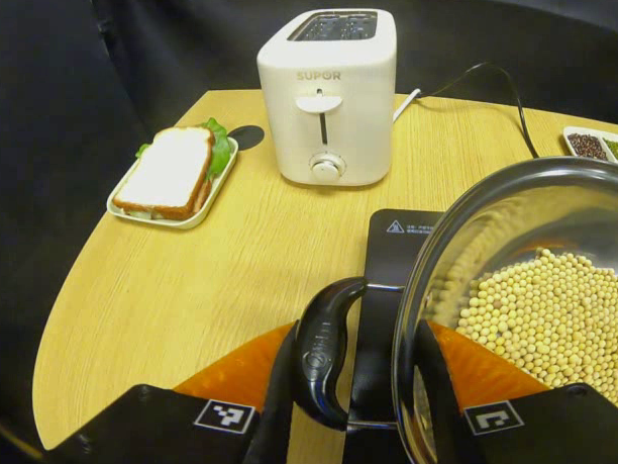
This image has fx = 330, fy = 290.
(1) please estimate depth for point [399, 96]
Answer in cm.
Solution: 44.3cm
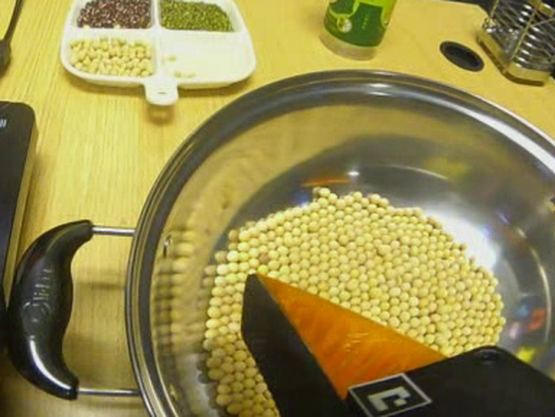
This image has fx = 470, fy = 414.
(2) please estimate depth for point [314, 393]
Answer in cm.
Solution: 10.7cm
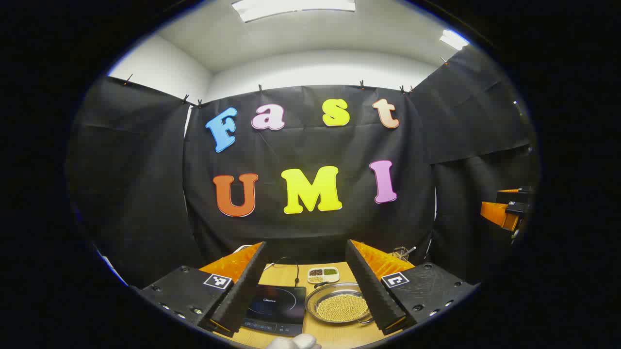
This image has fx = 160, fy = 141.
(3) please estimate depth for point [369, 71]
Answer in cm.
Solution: 103.0cm
